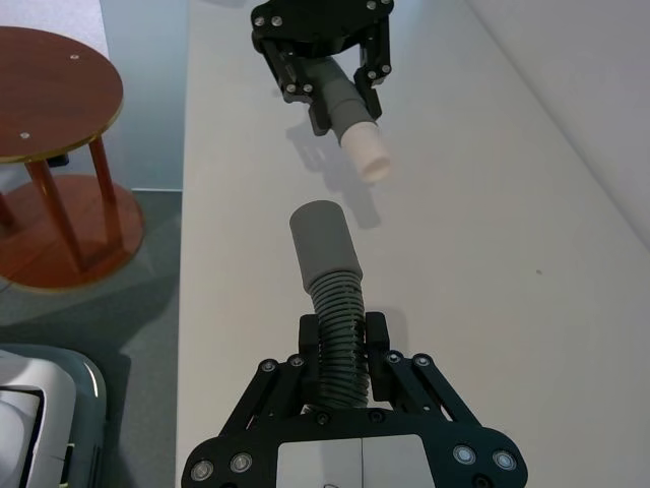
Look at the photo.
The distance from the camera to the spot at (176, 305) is 102.3 cm.
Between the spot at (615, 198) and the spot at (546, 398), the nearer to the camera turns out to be the spot at (546, 398).
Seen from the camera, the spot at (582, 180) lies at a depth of 43.7 cm.
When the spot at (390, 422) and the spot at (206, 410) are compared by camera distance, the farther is the spot at (206, 410).
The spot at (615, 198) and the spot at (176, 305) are 94.1 cm apart.
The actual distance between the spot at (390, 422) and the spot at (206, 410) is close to 17.2 cm.
